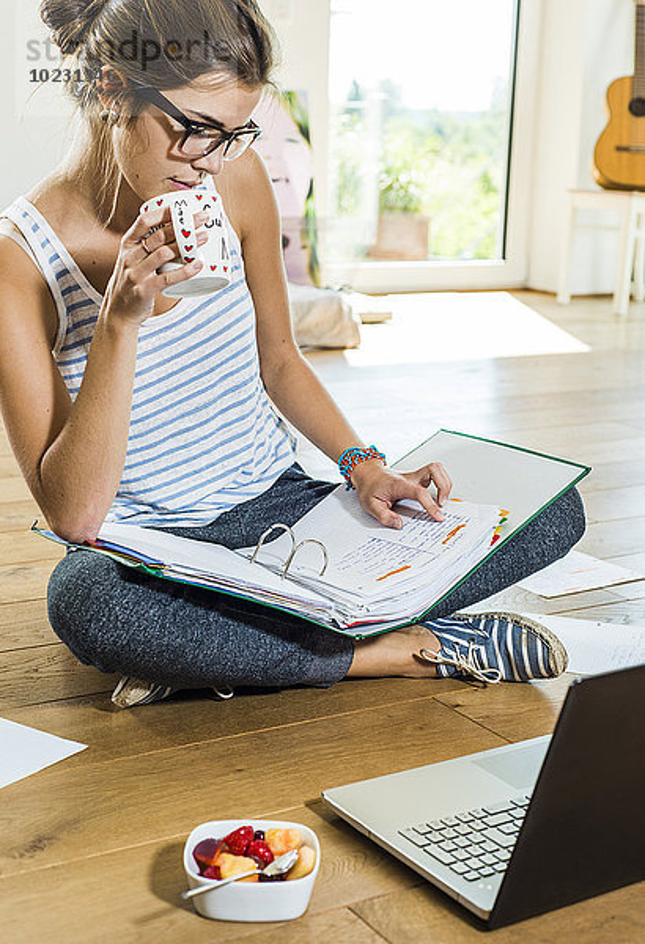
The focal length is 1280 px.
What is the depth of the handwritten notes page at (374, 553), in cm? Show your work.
Opposite edges: (254, 549), (470, 569)
Physical size: about 24.3 cm
Apparent size = sqrt((470 - 254)^2 + (569 - 549)^2) = 217 px
Depth = focal length * physical size / apparent size = 1280 * 24.3 / 217 = 143.3 cm
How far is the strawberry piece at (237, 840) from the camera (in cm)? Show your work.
Opposite edges: (224, 838), (254, 838)
Physical size: about 2.4 cm
Apparent size = 254 - 224 = 30 px
Depth = focal length * physical size / apparent size = 1280 * 2.4 / 30 = 102.4 cm
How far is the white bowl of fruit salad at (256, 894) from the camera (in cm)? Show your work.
Opposite edges: (182, 866), (319, 866)
Physical size: about 10.9 cm
Apparent size = 319 - 182 = 137 px
Depth = focal length * physical size / apparent size = 1280 * 10.9 / 137 = 101.8 cm
